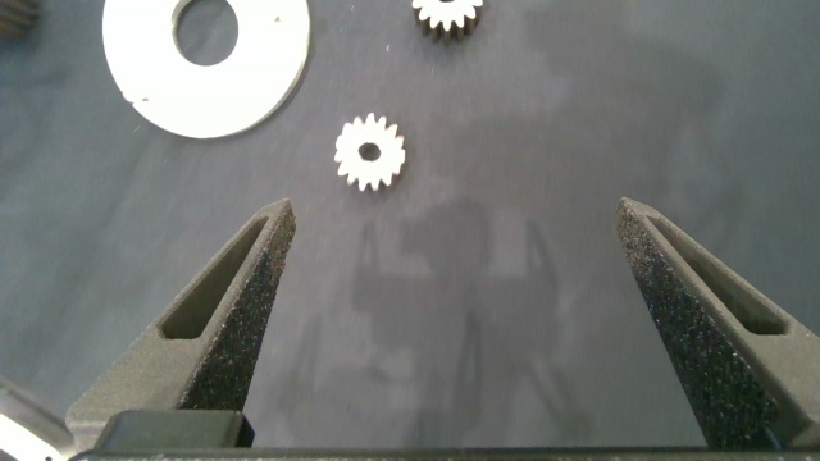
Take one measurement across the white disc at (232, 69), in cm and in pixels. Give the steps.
Physical size ~ 13.3 cm
Edges: (110, 69), (301, 69)
Apparent size = 301 - 110 = 191 px
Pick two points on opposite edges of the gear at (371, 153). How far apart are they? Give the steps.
Physical size ~ 4.2 cm
Edges: (340, 136), (399, 169)
Apparent size = sqrt((399 - 340)**2 + (169 - 136)**2) = 68 px
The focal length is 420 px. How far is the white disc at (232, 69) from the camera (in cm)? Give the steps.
Depth = focal length * physical size / apparent size = 420 * 13.3 / 191 = 29.2 cm
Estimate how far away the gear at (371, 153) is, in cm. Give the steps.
Depth = focal length * physical size / apparent size = 420 * 4.2 / 68 = 25.9 cm
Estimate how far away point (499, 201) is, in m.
0.268
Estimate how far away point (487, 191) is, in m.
0.269
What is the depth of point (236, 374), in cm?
8.6
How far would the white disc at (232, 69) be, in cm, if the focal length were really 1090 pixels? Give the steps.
Depth = focal length * physical size / apparent size = 1090 * 13.3 / 191 = 75.9 cm
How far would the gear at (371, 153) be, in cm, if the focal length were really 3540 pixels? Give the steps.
Depth = focal length * physical size / apparent size = 3540 * 4.2 / 68 = 218.6 cm
